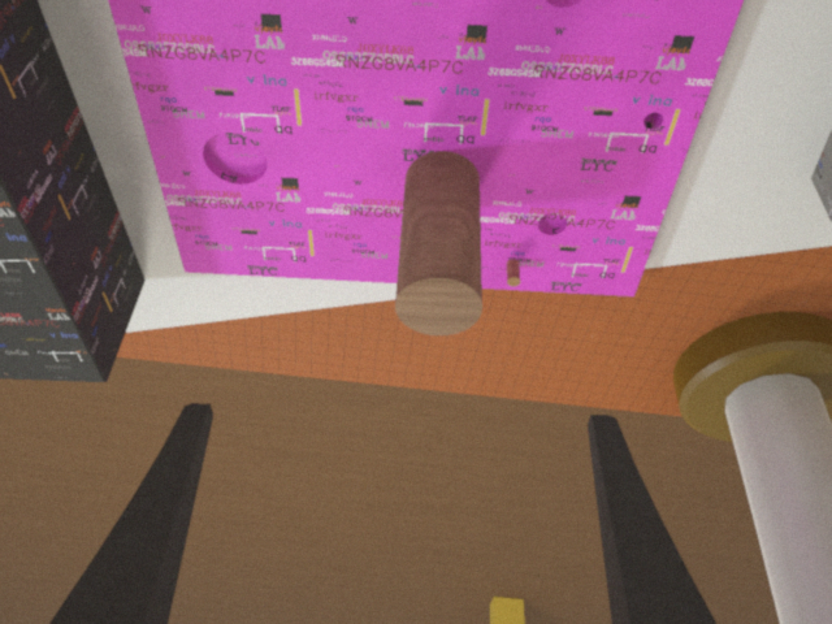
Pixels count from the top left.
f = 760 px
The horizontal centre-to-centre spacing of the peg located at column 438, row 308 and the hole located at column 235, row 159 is 8.2 centimeters.
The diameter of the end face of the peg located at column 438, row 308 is 3.0 centimeters.
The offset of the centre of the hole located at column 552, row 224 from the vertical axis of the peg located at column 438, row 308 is 5.1 centimeters.
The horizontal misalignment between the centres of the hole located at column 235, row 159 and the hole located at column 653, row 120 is 15.9 centimeters.
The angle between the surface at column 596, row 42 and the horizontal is 0°.
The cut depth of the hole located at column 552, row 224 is 0.4 centimeters.
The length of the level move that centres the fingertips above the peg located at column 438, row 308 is 6.7 centimeters.
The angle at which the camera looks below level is 41°.
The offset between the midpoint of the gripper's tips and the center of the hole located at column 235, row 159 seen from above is 9.4 centimeters.
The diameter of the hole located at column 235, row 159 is 2.5 centimeters.
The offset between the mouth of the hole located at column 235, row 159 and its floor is 0.5 centimeters.
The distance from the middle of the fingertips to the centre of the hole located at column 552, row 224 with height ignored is 10.3 centimeters.
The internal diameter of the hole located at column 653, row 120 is 0.7 centimeters.
